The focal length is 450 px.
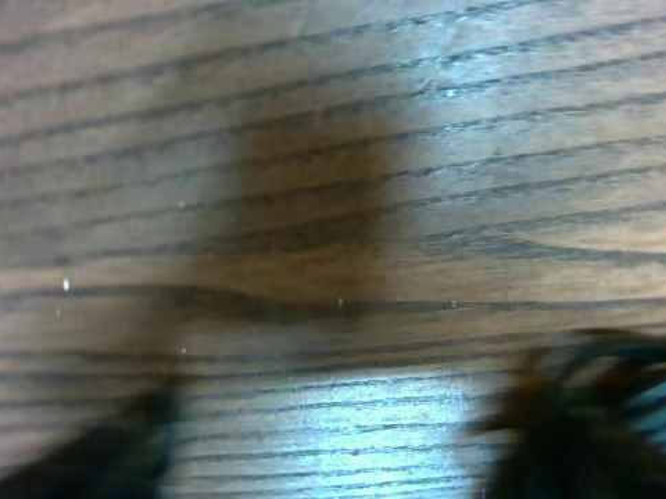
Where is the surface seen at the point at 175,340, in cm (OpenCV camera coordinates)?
(-3.3, 1.9, 9.8)

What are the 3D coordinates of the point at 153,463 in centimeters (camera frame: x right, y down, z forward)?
(-3.7, 4.4, 9.6)

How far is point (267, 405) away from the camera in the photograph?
102mm

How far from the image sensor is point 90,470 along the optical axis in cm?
7.5

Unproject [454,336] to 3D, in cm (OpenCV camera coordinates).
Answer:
(2.7, 1.9, 9.7)

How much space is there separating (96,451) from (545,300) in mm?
89

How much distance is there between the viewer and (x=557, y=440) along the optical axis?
102mm

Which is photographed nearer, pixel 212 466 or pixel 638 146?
pixel 638 146

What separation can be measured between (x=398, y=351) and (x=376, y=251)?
23 mm

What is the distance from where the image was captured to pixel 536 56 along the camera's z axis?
3.23 inches

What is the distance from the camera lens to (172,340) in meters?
0.10

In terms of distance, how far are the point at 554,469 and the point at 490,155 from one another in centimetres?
7.7

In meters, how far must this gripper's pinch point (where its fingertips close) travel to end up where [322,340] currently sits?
0.02

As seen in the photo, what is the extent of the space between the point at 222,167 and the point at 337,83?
0.03 m

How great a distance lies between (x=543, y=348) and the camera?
0.318 feet

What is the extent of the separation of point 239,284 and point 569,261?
0.228 feet

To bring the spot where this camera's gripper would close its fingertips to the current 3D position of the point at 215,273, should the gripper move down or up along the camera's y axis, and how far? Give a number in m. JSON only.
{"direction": "up", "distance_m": 0.029}

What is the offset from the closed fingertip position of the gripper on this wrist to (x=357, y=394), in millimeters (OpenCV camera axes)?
(-3, -2, 6)

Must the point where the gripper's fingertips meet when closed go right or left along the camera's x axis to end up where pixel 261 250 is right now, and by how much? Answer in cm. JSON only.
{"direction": "left", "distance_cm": 2.2}

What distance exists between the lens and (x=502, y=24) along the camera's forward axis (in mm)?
81

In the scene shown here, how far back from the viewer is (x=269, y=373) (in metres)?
0.10

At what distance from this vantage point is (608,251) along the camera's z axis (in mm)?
91
